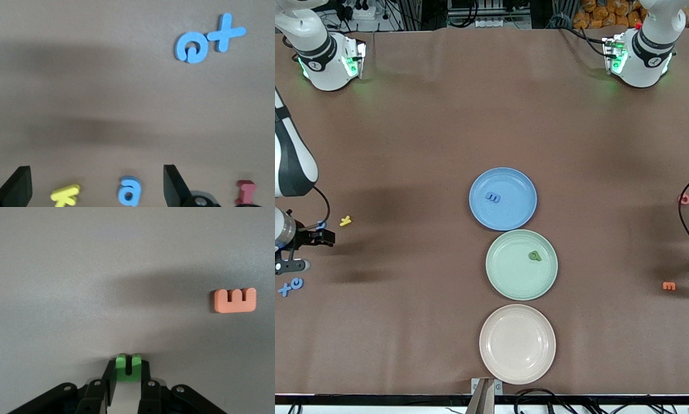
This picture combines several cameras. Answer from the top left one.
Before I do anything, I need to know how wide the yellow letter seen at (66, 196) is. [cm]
2.2 centimeters
